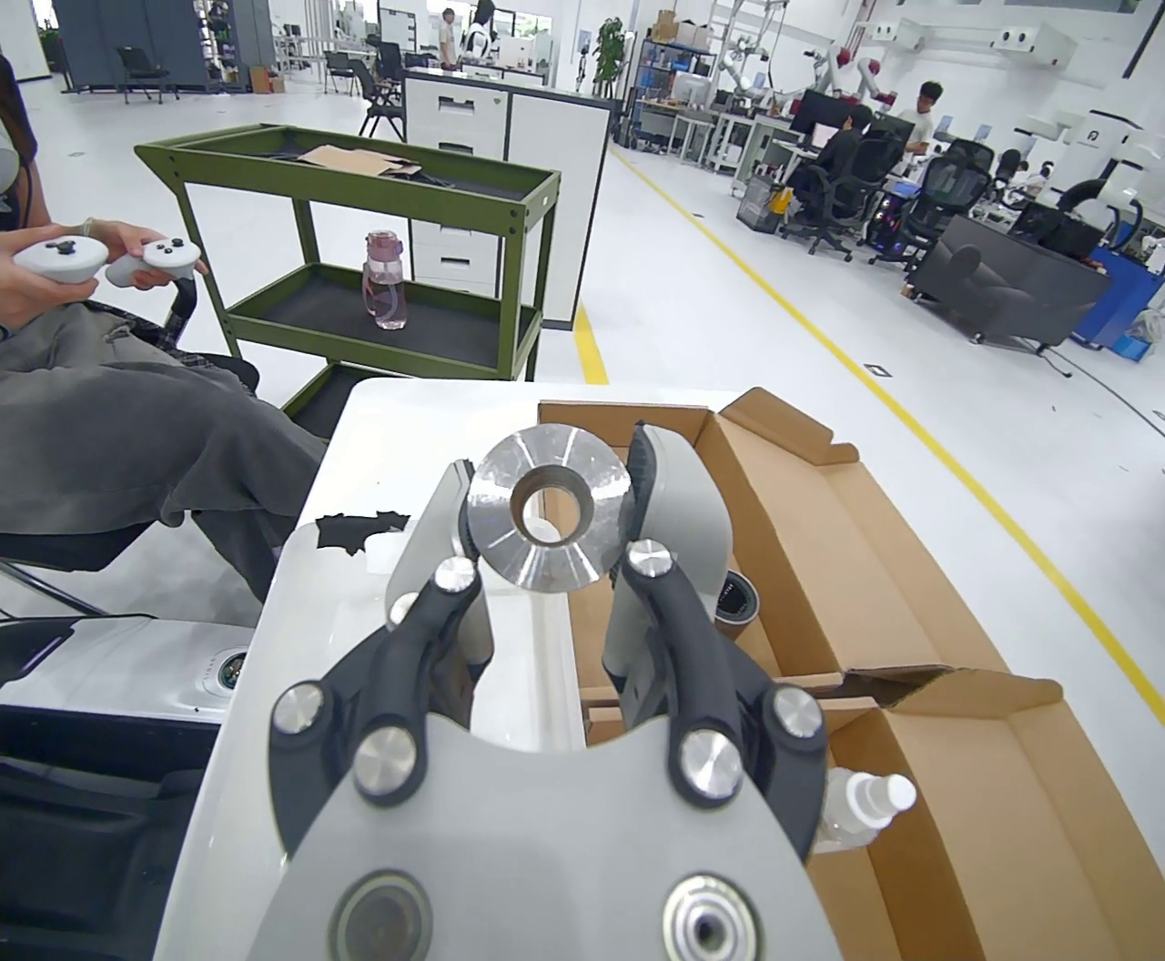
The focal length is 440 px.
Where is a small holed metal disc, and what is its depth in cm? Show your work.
Pixel: (540, 459)
Opposite edges: (531, 590), (565, 425)
Size in the image = √((565 − 531)² + (590 − 425)²) = 168 px
Physical size ≈ 4.1 cm
Depth = focal length × physical size ÷ size in the image = 440 × 4.1 ÷ 168 = 10.7 cm
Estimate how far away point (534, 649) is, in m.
0.368
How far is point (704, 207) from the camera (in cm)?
427.8
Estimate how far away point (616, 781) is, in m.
0.056
